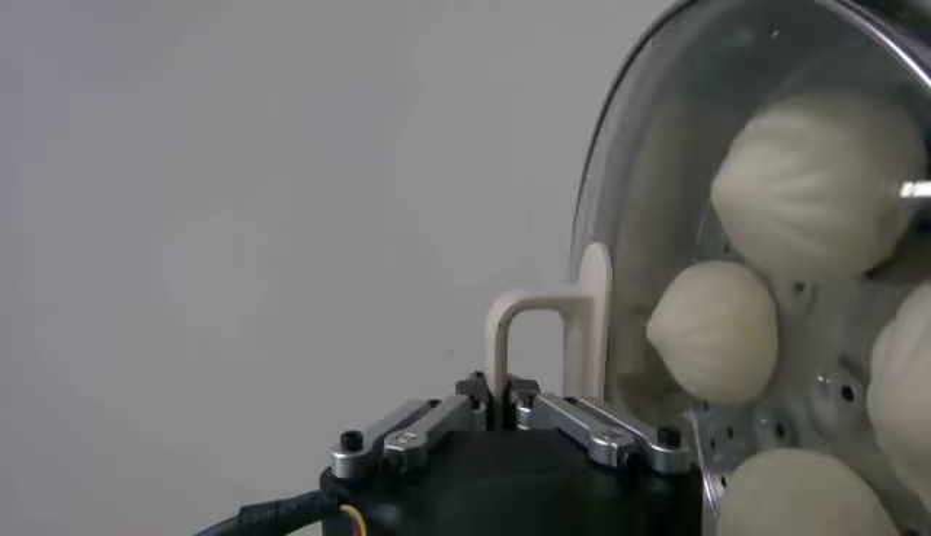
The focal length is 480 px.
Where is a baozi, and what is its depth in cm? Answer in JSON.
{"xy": [713, 321], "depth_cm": 24.7}
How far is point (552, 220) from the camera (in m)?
0.503
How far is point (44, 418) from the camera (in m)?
0.531
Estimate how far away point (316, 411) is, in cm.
53.0
